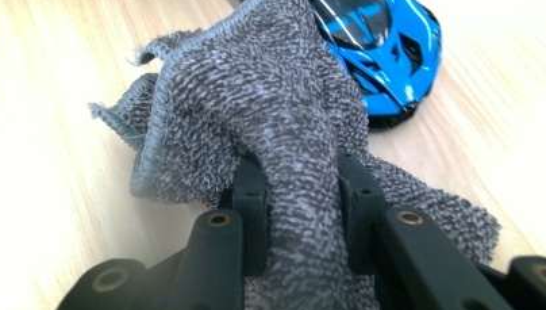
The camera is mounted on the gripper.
How much is the distance from the surface at (527, 56) to the surface at (379, 37)?
Answer:
98mm
Which one is deeper in the image, the surface at (193, 76) or the surface at (464, 171)?
Answer:
the surface at (464, 171)
What depth does the camera see the surface at (172, 81) at?
Answer:
81mm
Q: distance between the surface at (215, 222) and the surface at (172, 81)?
Answer:
41mm
What's the depth to the surface at (215, 222)?
Answer:
71mm
For the surface at (527, 56) and the surface at (379, 37), whose distance to the camera is larger?
Answer:
the surface at (527, 56)
Please verify whether the lens is less than 80mm from the surface at (153, 27).
Answer:
no
